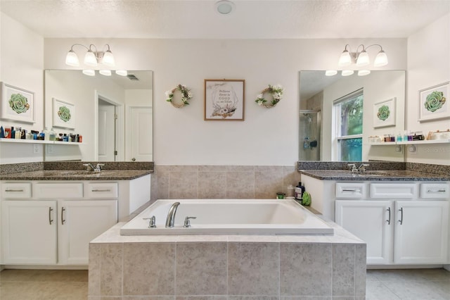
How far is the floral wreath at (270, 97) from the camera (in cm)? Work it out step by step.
Opposite edges: (260, 106), (280, 85)
Physical size ≈ 32.5 cm
Size in the image = √((280 − 260)² + (106 − 85)²) = 29 px
Focal length ≈ 200 px
Depth = focal length × physical size ÷ size in the image = 200 × 32.5 ÷ 29 = 224.1 cm
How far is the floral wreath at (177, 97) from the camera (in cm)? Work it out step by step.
Opposite edges: (166, 95), (191, 95)
Physical size ≈ 29.3 cm
Size in the image = 191 − 166 = 25 px
Depth = focal length × physical size ÷ size in the image = 200 × 29.3 ÷ 25 = 234.4 cm
